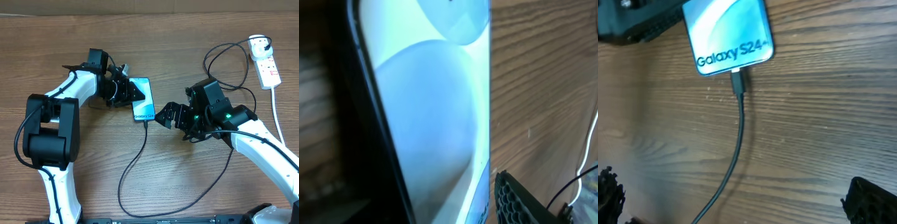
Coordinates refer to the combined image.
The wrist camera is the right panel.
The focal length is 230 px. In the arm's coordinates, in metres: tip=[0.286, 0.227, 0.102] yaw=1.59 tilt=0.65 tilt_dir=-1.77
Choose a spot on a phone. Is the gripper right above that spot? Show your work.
Phone: at (725, 26)
Going straight down, the gripper lands at: (823, 115)
Error right in the picture ~ -0.091 m
Error up in the picture ~ 0.068 m
Picture right, in the arm's axes = (cos(yaw), sin(yaw)) = (cos(1.59), sin(1.59)) = (-0.019, 1.000)
Picture up, in the arm's axes = (-sin(yaw), cos(yaw)) = (-1.000, -0.019)
Move = error right * picture right + error up * picture up = -0.091 * (-0.019, 1.000) + 0.068 * (-1.000, -0.019) = (-0.066, -0.092) m
Goal = tip + move = (0.286, 0.227) + (-0.066, -0.092) = (0.220, 0.135) m
Distance to move = sqrt((-0.066)**2 + (-0.092)**2) = 0.113 m
Lined up (within 0.02 m)? 0.113 >= 0.02, so no
